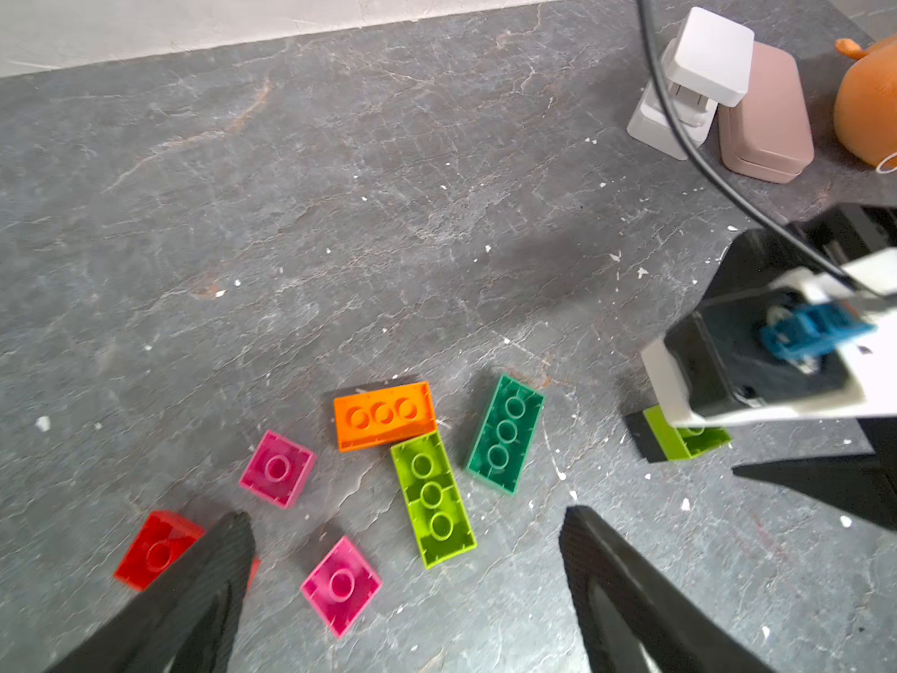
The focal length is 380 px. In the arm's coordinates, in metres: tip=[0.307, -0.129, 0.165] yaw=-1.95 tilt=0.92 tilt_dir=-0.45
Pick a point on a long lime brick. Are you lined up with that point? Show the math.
Long lime brick: at (444, 536)
Where the gripper would land, going straight down: (389, 525)
Error right in the picture ≈ 0.030 m
Error up in the picture ≈ -0.006 m
Picture right, in the arm's axes = (cos(yaw), sin(yaw)) = (cos(-1.95), sin(-1.95)) = (-0.370, -0.929)
Picture up, in the arm's axes = (-sin(yaw), cos(yaw)) = (0.929, -0.370)
Move = error right × picture right + error up × picture up = 0.030 × (-0.370, -0.929) + (-0.006) × (0.929, -0.370) = (-0.017, -0.026) m
New position = tip + move = (0.307, -0.129) + (-0.017, -0.026) = (0.290, -0.155) m
Length of the move = √((-0.017)² + (-0.026)²) = 0.031 m
Lined up (within 0.02 m)? 0.031 ≥ 0.02, so no
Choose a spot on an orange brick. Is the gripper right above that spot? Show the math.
Orange brick: at (392, 414)
Where the gripper would land, going straight down: (389, 525)
Error right in the picture ≈ 0.001 m
Error up in the picture ≈ 0.061 m
Picture right, in the arm's axes = (cos(yaw), sin(yaw)) = (cos(-1.95), sin(-1.95)) = (-0.370, -0.929)
Picture up, in the arm's axes = (-sin(yaw), cos(yaw)) = (0.929, -0.370)
Move = error right × picture right + error up × picture up = 0.001 × (-0.370, -0.929) + 0.061 × (0.929, -0.370) = (0.056, -0.023) m
New position = tip + move = (0.307, -0.129) + (0.056, -0.023) = (0.363, -0.152) m
Length of the move = √(0.056² + (-0.023)²) = 0.061 m
Lined up (within 0.02 m)? 0.061 ≥ 0.02, so no
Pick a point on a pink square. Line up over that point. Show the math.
Pink square: at (280, 466)
Where the gripper would land, going straight down: (389, 525)
Error right in the picture ≈ -0.067 m
Error up in the picture ≈ 0.030 m
Picture right, in the arm's axes = (cos(yaw), sin(yaw)) = (cos(-1.95), sin(-1.95)) = (-0.370, -0.929)
Picture up, in the arm's axes = (-sin(yaw), cos(yaw)) = (0.929, -0.370)
Move = error right × picture right + error up × picture up = -0.067 × (-0.370, -0.929) + 0.030 × (0.929, -0.370) = (0.053, 0.051) m
New position = tip + move = (0.307, -0.129) + (0.053, 0.051) = (0.360, -0.078) m
Length of the move = √(0.053² + 0.051²) = 0.074 m
Lined up before the move (within 0.02 m)? 0.074 ≥ 0.02, so no
